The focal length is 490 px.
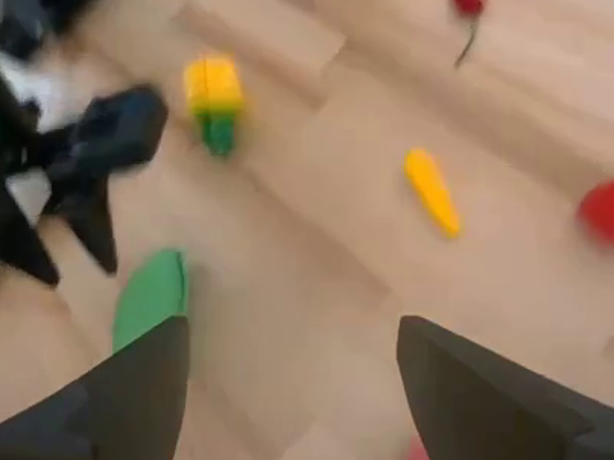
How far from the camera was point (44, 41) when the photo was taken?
20.75 inches

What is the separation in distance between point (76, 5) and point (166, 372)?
567 millimetres

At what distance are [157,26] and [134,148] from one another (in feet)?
1.092

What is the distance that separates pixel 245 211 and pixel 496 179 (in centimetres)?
17.7

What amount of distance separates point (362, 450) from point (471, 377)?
24.4cm

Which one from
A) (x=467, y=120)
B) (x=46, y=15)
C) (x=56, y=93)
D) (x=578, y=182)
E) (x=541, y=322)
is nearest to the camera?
(x=541, y=322)

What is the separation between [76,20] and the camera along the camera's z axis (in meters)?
0.531

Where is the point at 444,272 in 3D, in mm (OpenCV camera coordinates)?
(86, 27, 321)

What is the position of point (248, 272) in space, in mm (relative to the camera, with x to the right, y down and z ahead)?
(-44, 32, 360)

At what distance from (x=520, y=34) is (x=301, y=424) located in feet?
1.011

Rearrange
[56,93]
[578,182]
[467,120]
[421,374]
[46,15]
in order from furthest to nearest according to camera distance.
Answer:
[46,15], [56,93], [467,120], [578,182], [421,374]

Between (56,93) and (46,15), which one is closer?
(56,93)

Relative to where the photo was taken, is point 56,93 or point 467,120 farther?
point 56,93

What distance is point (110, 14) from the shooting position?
51.6 centimetres

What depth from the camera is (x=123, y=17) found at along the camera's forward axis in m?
0.507

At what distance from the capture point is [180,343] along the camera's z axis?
8.9cm

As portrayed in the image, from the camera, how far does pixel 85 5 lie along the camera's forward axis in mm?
533

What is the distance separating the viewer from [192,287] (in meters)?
0.369

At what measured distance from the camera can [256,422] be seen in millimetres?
319

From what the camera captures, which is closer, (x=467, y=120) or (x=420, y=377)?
(x=420, y=377)

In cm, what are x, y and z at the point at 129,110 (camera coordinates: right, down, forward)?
(-7.9, -5.4, 21.4)

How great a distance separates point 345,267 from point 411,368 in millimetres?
240

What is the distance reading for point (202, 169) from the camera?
406 millimetres
